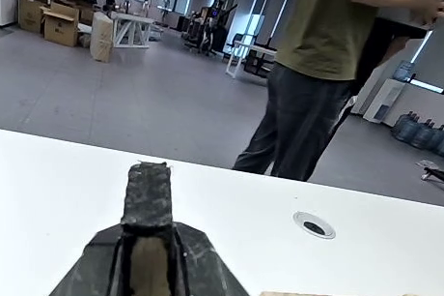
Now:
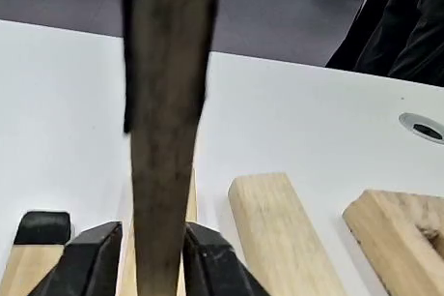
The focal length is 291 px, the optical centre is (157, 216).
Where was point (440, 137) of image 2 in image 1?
[323, 233]
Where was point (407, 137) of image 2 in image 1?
[300, 235]
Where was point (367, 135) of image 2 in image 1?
[270, 233]
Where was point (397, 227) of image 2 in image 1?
out of view
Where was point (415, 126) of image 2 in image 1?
[305, 223]
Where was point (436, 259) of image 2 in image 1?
out of view
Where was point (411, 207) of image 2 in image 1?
out of view
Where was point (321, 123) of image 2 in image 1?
[236, 222]
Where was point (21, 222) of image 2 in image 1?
out of view
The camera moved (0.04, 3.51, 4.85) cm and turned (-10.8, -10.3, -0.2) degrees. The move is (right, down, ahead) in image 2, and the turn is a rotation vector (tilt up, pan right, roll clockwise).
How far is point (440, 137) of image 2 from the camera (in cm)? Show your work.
Match in image 1: (323, 233)
Lens distortion: small
Without the rotation = (323, 233) rotated by (10.8, 10.3, 0.2) degrees = (403, 177)
Parallax in y = 177 − 137 = 40 px
Pixels from centre = 177 − 216 = -39 px
Depth = (focal length × move down − pixels from centre × move ahead) ÷ parallax = (291 × 3.51 − (-39) × 4.85) ÷ 40 = (1021.41 − (-189.15)) ÷ 40 = 1210.56 ÷ 40 = 30.3 cm
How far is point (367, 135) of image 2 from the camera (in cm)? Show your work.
Match in image 1: (270, 233)
Lens distortion: small
Without the rotation = (270, 233) rotated by (10.8, 10.3, 0.2) degrees = (337, 177)
Parallax in y = 177 − 135 = 42 px
Pixels from centre = 177 − 216 = -39 px
Depth = (focal length × move down − pixels from centre × move ahead) ÷ parallax = (291 × 3.51 − (-39) × 4.85) ÷ 42 = (1021.41 − (-189.15)) ÷ 42 = 1210.56 ÷ 42 = 28.8 cm
